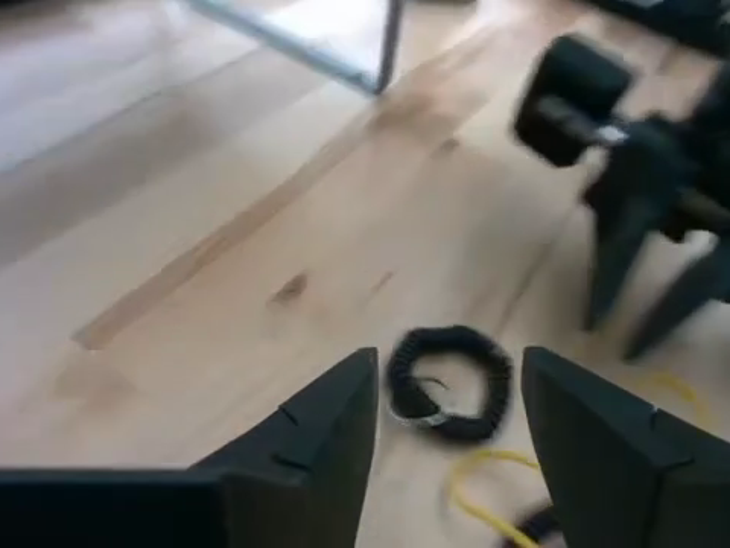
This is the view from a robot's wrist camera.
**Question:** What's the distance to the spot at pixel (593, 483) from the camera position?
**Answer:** 0.072 meters

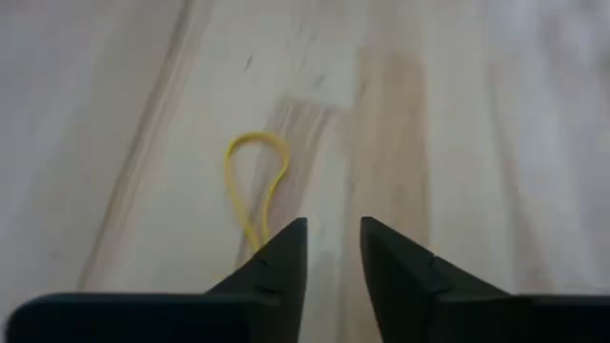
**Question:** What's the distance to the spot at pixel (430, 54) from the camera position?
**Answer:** 0.203 meters

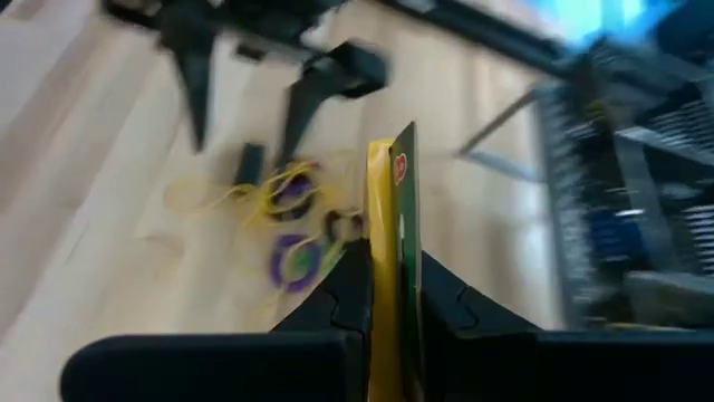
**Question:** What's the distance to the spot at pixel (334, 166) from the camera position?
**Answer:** 0.399 meters

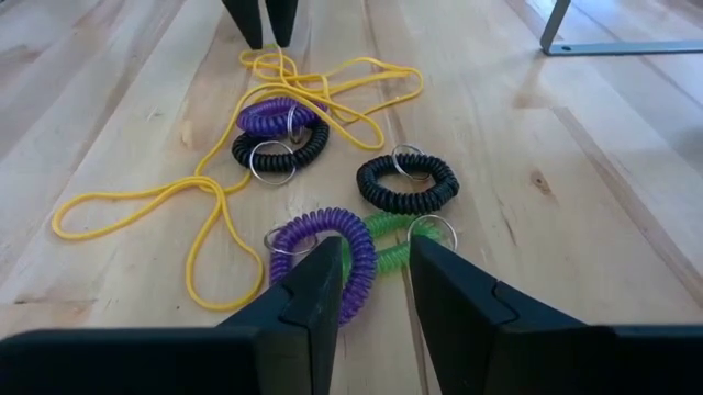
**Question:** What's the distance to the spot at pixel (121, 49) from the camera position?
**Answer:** 0.297 meters

